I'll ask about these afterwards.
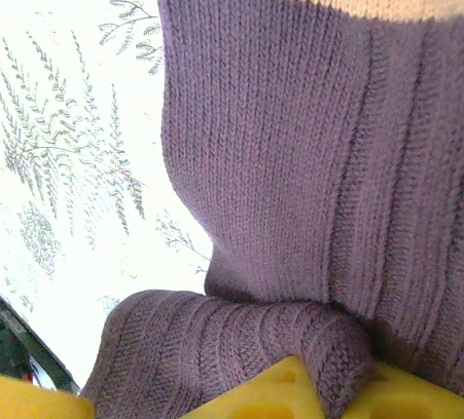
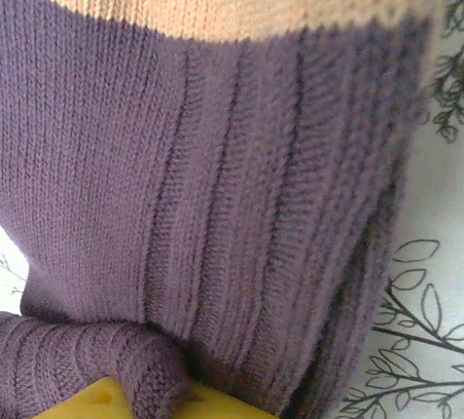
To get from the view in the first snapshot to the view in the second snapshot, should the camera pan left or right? right
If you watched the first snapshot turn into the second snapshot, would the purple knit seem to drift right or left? left
